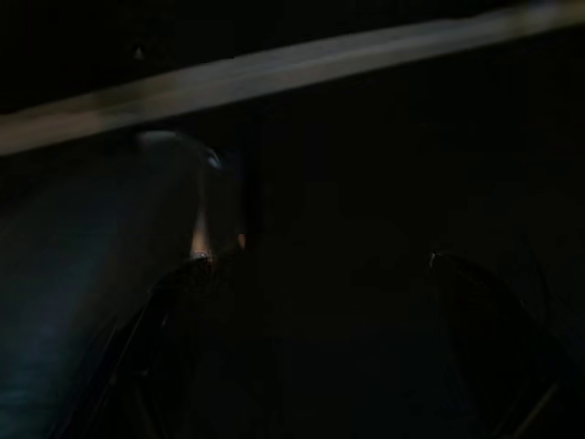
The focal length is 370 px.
Question: Tell me the distance between the camera and the spot at pixel [535, 412].
Answer: approximately 2.6 inches

Question: Need depth of the spot at pixel [339, 73] from the camera.
Answer: approximately 19.4 inches

Question: Need the farther of the spot at pixel [175, 317] and the spot at pixel [367, 164] from the camera.
Answer: the spot at pixel [367, 164]

Question: How far into the scene is the spot at pixel [322, 72], counting from the camera?
Answer: approximately 19.5 inches

Question: Taking the spot at pixel [140, 422] as the reference, how far behind it is the spot at pixel [304, 86] in depth?
Answer: approximately 16.9 inches

